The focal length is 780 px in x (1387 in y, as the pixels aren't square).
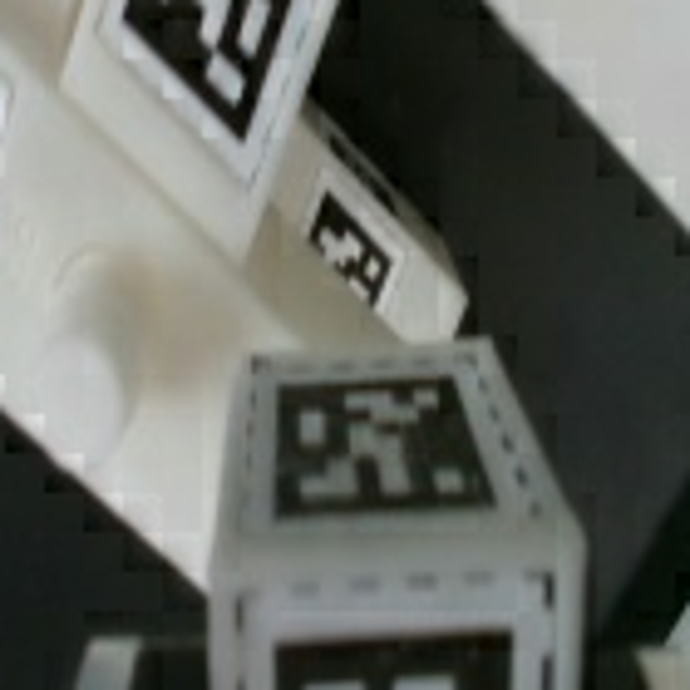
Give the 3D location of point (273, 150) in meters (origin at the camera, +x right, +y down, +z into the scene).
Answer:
(-0.010, -0.016, 0.113)

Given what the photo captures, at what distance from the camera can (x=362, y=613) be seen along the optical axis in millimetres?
63

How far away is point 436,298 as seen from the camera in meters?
0.192

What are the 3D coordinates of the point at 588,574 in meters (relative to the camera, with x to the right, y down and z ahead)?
(0.077, 0.041, 0.251)

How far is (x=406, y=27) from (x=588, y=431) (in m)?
0.091

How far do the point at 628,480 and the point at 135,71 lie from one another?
0.605 ft

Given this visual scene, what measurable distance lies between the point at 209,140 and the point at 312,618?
0.060 meters

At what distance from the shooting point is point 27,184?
0.111 meters

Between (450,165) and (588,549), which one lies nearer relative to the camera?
(450,165)

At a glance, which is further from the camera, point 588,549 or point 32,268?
point 588,549

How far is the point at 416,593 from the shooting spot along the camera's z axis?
6.3 centimetres

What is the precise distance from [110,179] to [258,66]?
0.92 inches

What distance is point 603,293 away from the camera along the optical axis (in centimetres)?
23.1

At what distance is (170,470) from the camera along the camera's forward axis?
12.1 centimetres

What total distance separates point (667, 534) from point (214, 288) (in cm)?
18.5

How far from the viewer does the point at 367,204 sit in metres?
0.186

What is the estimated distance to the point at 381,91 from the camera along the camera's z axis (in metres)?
0.214

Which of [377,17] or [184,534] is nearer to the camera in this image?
[184,534]

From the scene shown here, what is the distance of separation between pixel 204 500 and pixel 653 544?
0.176 meters

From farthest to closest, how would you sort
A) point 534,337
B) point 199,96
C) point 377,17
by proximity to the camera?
point 534,337, point 377,17, point 199,96

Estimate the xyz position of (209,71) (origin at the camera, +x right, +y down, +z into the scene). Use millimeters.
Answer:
(-19, -22, 110)

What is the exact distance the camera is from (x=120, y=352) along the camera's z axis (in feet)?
0.338

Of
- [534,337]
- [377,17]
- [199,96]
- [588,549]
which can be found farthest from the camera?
[588,549]
